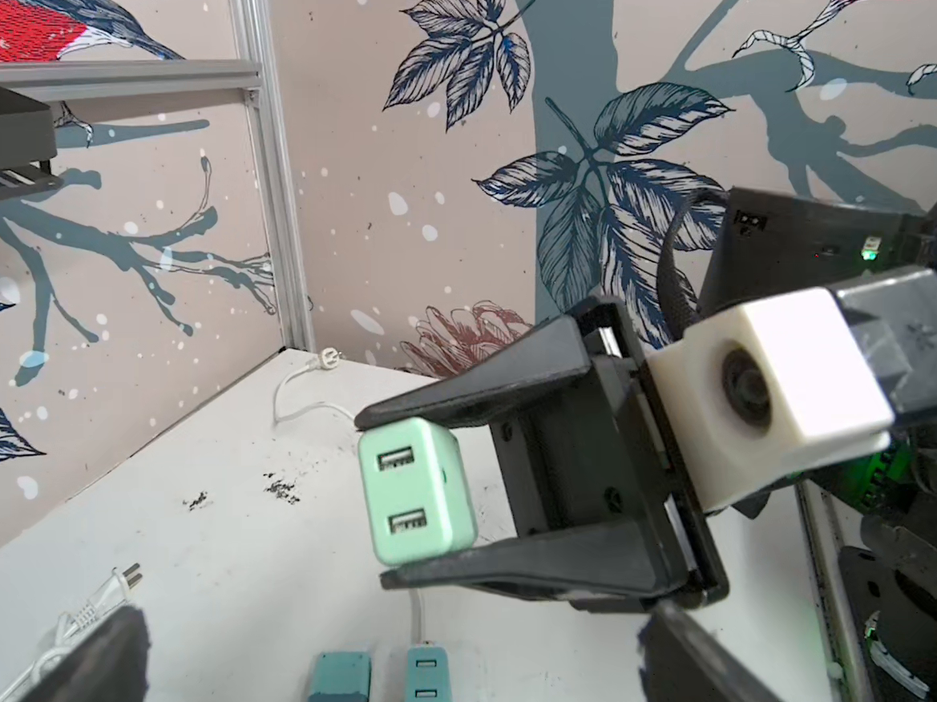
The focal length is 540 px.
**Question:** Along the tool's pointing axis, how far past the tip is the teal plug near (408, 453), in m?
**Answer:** Roughly 0.073 m.

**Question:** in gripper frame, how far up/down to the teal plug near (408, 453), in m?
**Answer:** Down: 0.023 m.

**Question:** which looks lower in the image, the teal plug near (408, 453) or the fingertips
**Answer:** The fingertips.

